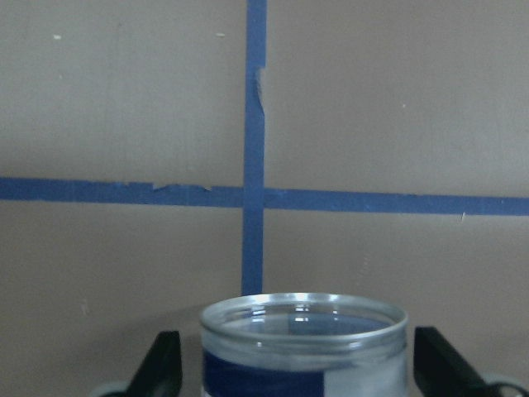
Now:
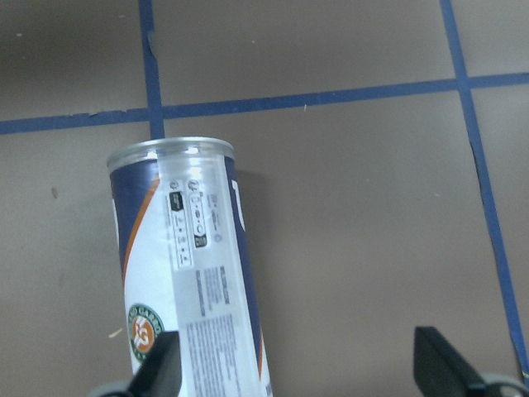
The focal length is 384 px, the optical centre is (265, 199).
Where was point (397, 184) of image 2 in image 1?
out of view
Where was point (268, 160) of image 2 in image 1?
[404, 289]
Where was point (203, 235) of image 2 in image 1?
out of view
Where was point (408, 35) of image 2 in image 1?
out of view
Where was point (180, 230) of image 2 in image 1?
out of view
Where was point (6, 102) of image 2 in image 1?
[25, 149]
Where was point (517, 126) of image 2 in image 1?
out of view
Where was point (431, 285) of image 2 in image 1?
out of view
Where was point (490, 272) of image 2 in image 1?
out of view
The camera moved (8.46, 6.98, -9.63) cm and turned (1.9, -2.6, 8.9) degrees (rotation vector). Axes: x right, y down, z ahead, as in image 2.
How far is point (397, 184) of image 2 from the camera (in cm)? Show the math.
Same point in image 1: out of view, so can't triangulate
Depth by eye ≈ 29.3 cm
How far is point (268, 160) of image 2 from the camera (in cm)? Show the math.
Same point in image 1: (404, 289)
Lens distortion: small
Corrected for the turn = (404, 289) rotated by (-1.9, 2.6, -8.9) degrees = (439, 280)
Parallax in x = 439 - 268 = 171 px
Pixels from centre = 439 - 265 = 174 px
Depth = (focal length · move right - pixels from centre · move ahead) / parallax = (384 · 8.46 - 174 · (-9.63)) / 171 = (3248.64 - (-1675.62)) / 171 = 4924.26 / 171 = 28.8 cm
